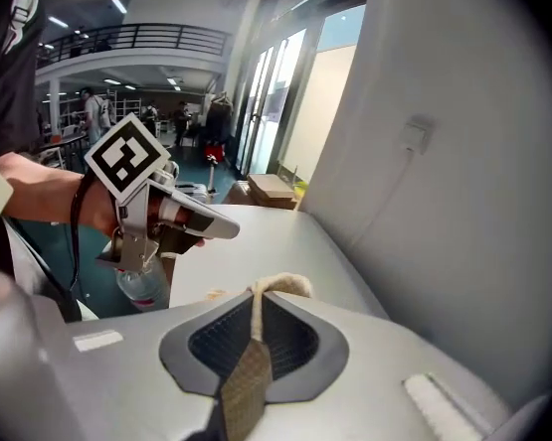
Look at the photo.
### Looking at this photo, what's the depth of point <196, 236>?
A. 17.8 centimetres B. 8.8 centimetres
A. 17.8 centimetres

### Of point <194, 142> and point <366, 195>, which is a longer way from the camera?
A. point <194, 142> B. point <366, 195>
A. point <194, 142>

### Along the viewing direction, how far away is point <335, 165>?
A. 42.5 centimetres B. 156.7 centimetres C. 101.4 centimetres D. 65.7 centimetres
D. 65.7 centimetres

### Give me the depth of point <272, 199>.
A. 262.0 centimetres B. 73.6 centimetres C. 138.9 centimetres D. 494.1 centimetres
B. 73.6 centimetres

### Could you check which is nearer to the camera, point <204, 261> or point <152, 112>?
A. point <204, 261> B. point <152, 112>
A. point <204, 261>

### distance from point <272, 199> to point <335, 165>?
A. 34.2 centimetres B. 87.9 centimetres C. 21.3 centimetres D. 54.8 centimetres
A. 34.2 centimetres

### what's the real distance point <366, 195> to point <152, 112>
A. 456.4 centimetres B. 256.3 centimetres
A. 456.4 centimetres

